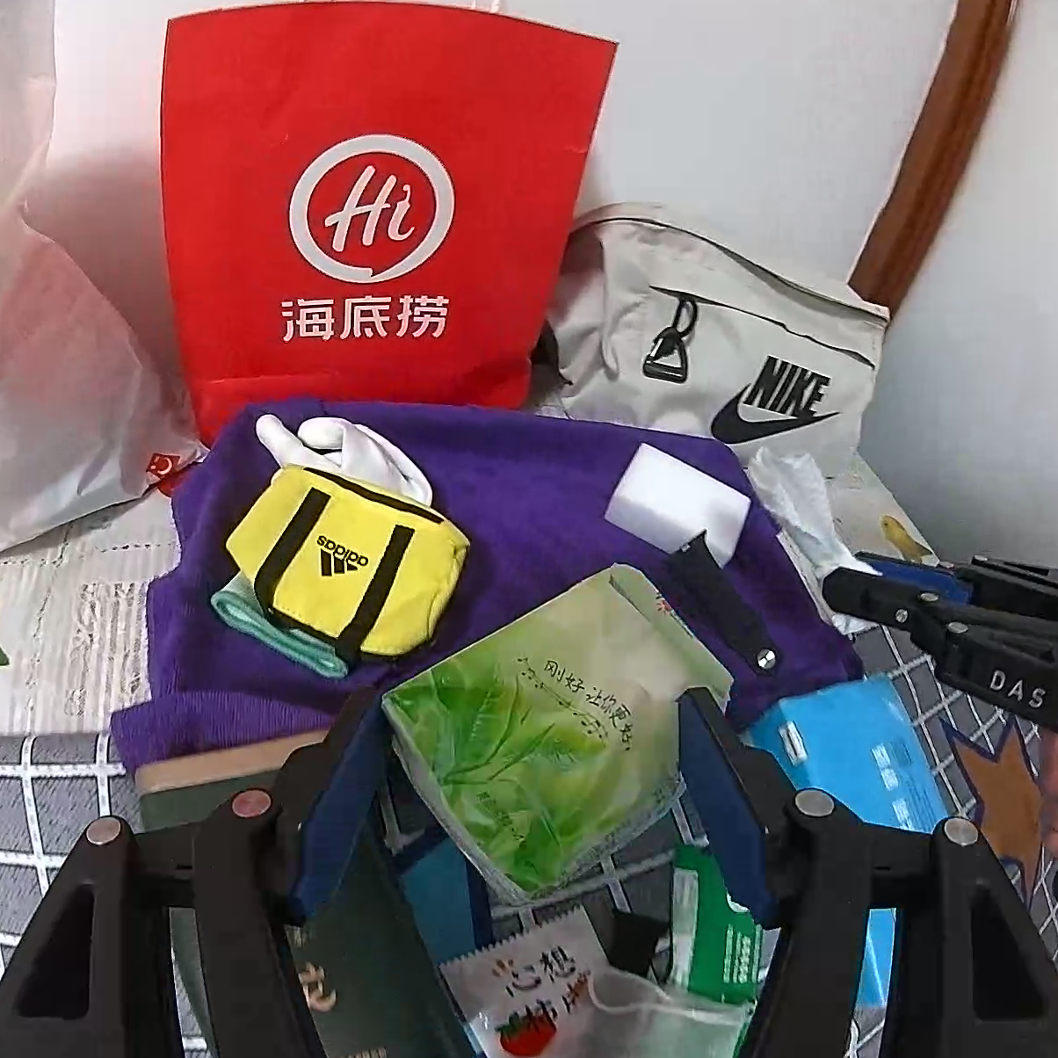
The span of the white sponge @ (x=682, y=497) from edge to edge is 0.081 m.
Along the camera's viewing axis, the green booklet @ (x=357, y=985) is 0.111 m out.
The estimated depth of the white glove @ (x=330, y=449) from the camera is 0.274 m.
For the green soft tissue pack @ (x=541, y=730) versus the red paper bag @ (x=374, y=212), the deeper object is the red paper bag.
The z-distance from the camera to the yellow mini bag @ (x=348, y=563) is 0.234 m.
